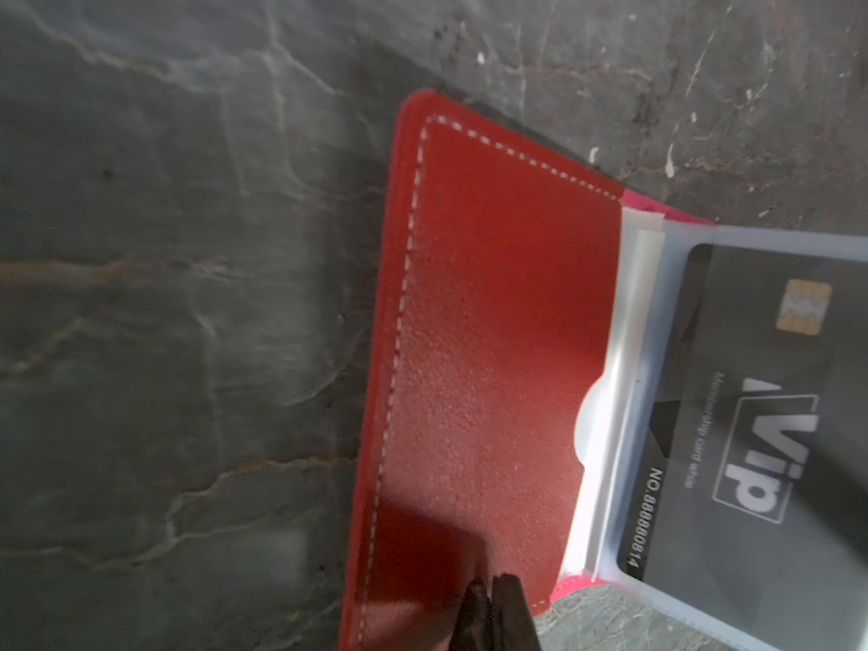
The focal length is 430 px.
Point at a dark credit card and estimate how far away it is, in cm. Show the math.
Location: (813, 348)
Edge pixels: (719, 619), (840, 259)
Apparent span = sqrt((840 - 719)**2 + (619 - 259)**2) = 380 px
True span ~ 8.4 cm
Depth = focal length * true span / apparent span = 430 * 8.4 / 380 = 9.5 cm
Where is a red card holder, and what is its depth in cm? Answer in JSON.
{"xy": [502, 217], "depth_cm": 8.1}
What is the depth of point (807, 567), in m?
0.097
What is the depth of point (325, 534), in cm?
8.5
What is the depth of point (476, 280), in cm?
8.1
